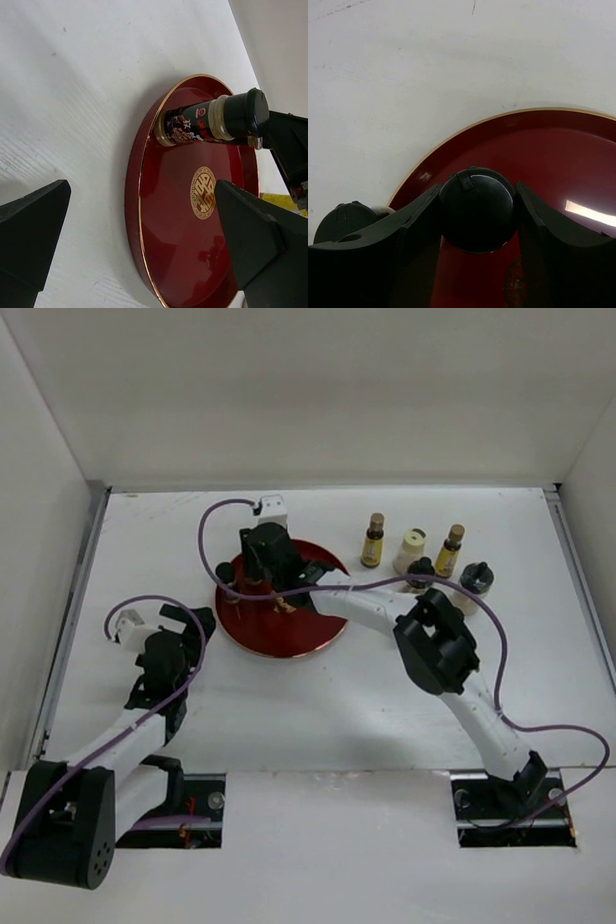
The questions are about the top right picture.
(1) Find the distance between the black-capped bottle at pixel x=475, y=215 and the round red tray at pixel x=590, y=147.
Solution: About 14.8 centimeters apart.
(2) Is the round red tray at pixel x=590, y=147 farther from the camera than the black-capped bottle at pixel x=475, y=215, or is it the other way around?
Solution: The round red tray is the more distant one.
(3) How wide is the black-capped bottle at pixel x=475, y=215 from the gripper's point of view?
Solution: My estimate is 3.6 centimeters.
